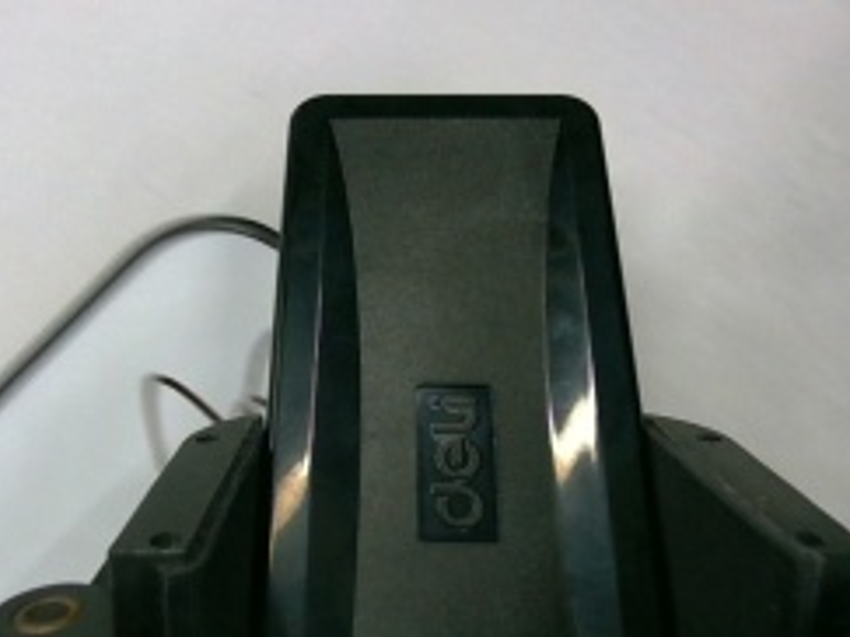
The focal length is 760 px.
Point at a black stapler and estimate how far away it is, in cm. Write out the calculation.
Position in the image: (459, 435)
Edges: (274, 467), (648, 467)
Span in pixels = 648 - 274 = 374 px
True span ≈ 4.2 cm
Distance = focal length * true span / span in pixels = 760 * 4.2 / 374 = 8.5 cm
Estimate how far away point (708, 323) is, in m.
0.143
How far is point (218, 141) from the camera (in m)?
0.162
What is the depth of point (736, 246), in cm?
15.0
